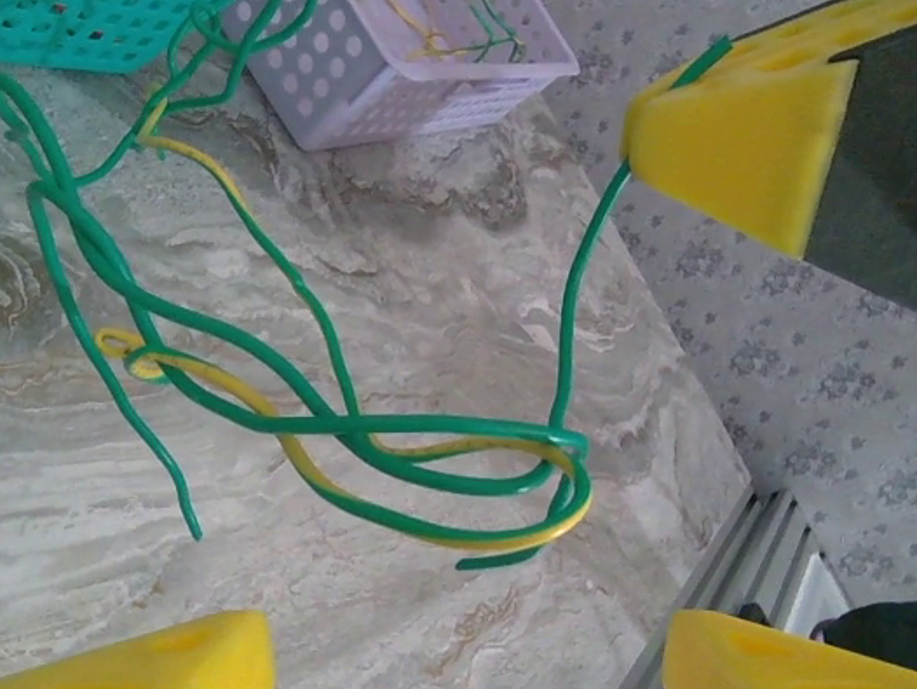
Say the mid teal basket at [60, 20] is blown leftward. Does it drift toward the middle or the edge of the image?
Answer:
The edge
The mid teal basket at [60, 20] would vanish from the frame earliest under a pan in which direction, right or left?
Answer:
Right
